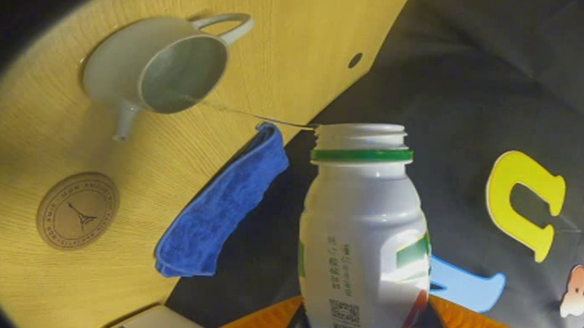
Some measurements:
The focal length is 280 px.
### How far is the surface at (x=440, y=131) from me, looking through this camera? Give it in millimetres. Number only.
615

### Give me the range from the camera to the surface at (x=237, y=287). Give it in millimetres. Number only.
426

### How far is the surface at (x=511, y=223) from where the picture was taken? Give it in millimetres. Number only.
453

